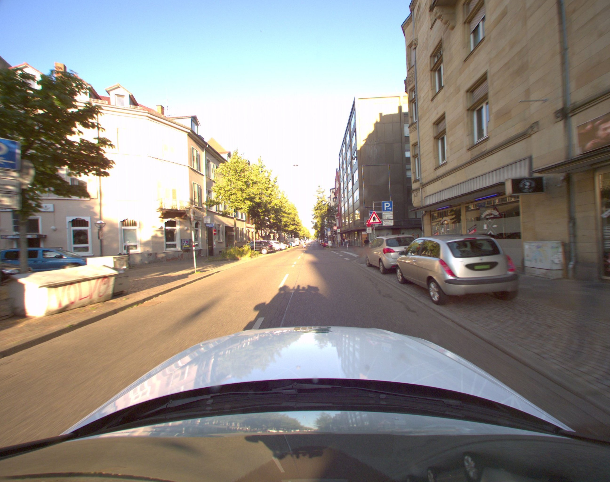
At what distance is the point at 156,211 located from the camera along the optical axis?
20.8 meters

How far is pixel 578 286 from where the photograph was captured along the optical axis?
5442 mm

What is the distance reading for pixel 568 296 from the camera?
4.83 meters

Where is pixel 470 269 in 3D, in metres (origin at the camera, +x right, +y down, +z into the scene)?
(3.36, 0.62, 4.75)

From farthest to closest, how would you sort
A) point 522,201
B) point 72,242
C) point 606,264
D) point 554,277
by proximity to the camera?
point 72,242 > point 522,201 > point 554,277 > point 606,264

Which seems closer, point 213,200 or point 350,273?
point 350,273

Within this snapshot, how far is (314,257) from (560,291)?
15350mm

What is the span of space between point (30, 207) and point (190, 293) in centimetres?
2064

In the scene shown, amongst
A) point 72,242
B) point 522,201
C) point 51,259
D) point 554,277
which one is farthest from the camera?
point 72,242

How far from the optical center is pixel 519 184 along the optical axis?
6.74 meters

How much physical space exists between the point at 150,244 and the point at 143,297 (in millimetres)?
16884

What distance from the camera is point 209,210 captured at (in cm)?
2783

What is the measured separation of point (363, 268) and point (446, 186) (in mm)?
6096

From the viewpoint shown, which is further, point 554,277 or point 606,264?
point 554,277

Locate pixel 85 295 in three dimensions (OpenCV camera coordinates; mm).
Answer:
(-5323, 1304, 5437)

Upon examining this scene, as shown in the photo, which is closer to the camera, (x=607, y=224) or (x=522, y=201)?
(x=607, y=224)

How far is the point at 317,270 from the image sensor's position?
11.4m

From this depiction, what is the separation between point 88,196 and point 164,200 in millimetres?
14945

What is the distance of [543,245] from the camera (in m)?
6.58

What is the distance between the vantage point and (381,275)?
9438mm

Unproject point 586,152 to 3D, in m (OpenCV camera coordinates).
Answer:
(6.14, -1.89, 5.04)

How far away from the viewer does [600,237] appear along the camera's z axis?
5679 mm

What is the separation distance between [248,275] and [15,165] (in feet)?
23.6
